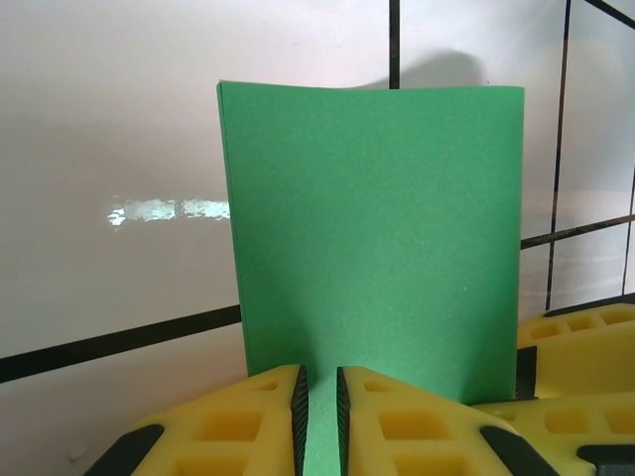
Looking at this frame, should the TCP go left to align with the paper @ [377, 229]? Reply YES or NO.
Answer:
NO
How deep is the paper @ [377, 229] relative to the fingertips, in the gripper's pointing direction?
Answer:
0.020 meters
